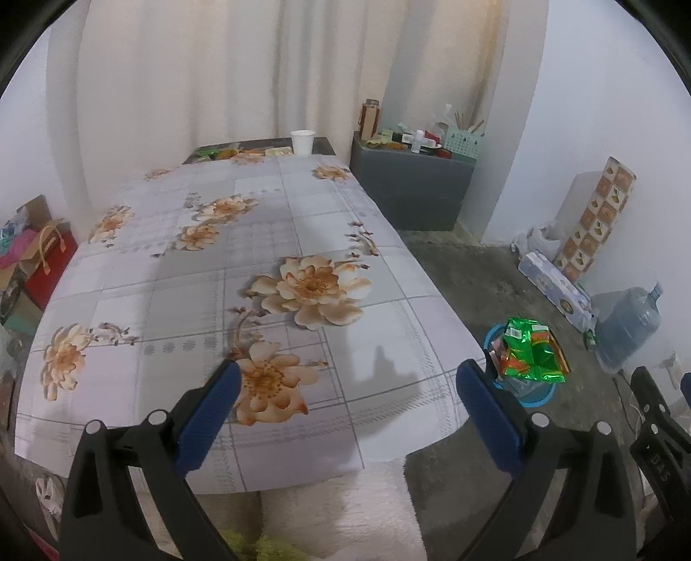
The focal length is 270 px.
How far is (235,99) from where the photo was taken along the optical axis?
78.0cm

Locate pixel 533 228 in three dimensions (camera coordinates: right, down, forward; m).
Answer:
(1.120, -0.375, 1.280)

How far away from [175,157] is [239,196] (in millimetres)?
681

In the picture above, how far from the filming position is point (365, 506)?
16.7 centimetres

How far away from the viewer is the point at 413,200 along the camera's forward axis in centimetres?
118.9

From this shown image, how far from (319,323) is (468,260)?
1.145 m

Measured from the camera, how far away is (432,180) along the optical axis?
111.2cm

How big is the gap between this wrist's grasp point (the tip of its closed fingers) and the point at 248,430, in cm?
12.7

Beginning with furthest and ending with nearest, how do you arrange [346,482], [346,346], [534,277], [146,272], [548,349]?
[534,277] → [548,349] → [146,272] → [346,346] → [346,482]

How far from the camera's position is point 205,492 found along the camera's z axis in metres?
0.148

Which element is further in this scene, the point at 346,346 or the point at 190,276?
the point at 190,276

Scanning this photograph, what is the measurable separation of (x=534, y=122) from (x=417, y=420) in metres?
1.335

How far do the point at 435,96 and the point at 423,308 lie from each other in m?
1.292

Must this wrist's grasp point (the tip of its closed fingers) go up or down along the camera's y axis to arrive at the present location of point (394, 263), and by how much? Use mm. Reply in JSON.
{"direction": "up", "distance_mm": 72}

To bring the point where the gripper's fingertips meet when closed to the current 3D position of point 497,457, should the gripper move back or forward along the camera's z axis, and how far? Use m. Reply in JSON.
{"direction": "back", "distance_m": 0.066}

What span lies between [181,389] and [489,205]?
143.5cm

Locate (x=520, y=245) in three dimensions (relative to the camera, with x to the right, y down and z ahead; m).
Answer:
(1.026, -0.269, 1.311)

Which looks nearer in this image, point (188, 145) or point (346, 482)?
point (346, 482)

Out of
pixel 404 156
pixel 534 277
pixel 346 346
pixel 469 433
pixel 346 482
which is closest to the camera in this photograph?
pixel 346 482

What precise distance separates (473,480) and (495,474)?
7.7 cm

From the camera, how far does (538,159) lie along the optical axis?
95.3 centimetres

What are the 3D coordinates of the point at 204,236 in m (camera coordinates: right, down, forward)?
(-0.213, -0.083, 0.356)

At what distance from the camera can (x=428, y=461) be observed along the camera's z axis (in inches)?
23.05

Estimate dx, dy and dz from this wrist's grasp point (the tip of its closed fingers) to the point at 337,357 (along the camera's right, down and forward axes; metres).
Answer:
(-0.008, 0.027, 0.116)

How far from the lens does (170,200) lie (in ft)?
1.430

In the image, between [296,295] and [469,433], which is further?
[469,433]

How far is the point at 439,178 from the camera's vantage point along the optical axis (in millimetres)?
1108
